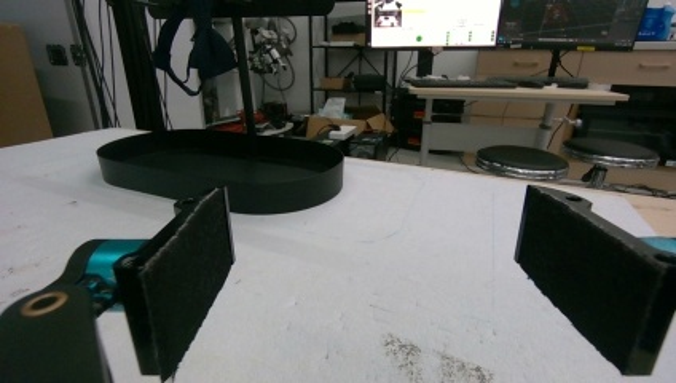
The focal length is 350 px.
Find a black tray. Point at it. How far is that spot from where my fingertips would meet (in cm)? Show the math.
Where the fingertips would meet: pixel (364, 211), depth ~ 11.2 cm
Black tray: pixel (239, 187), depth ~ 29.8 cm
Ahead = object depth - fingertip depth = 29.8 - 11.2 = 18.6 cm
Right of the fingertips ~ -9.3 cm
Down from the fingertips ~ -1.0 cm
Total distance = sqrt(ahead**2 + right**2 + down**2) = sqrt(18.6**2 + (-9.3)**2 + (-1.0)**2) = 20.8 cm
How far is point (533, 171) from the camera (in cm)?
113.7
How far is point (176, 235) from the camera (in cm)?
7.0
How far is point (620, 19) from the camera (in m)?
1.425
